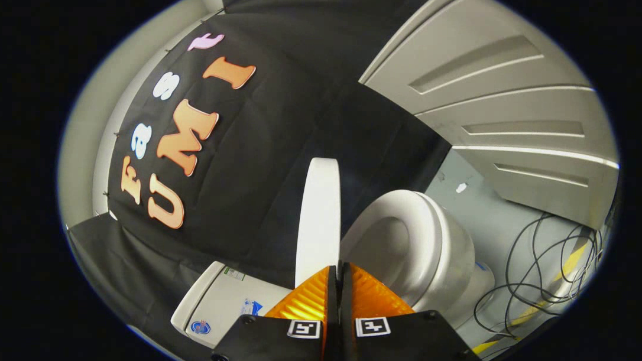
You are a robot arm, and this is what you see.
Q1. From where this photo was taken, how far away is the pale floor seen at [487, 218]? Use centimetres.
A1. Roughly 47.9 centimetres from the viewpoint.

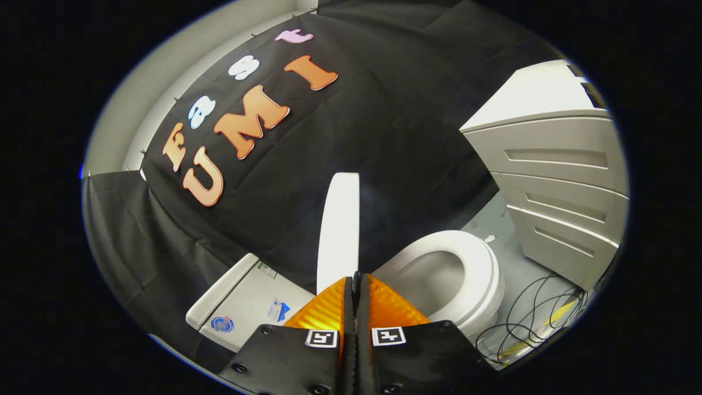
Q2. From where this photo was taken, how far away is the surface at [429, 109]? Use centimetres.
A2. Roughly 86.2 centimetres from the viewpoint.

